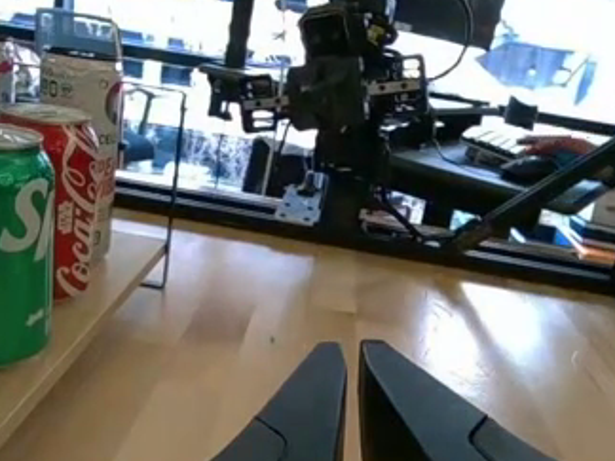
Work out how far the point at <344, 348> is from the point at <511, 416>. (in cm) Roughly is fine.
14cm
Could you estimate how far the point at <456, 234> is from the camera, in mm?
762mm
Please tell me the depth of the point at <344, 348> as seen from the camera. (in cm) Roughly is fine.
51cm
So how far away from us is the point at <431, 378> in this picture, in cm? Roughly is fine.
9cm
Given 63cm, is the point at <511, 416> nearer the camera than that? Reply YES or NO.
YES
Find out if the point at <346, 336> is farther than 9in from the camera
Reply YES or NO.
YES
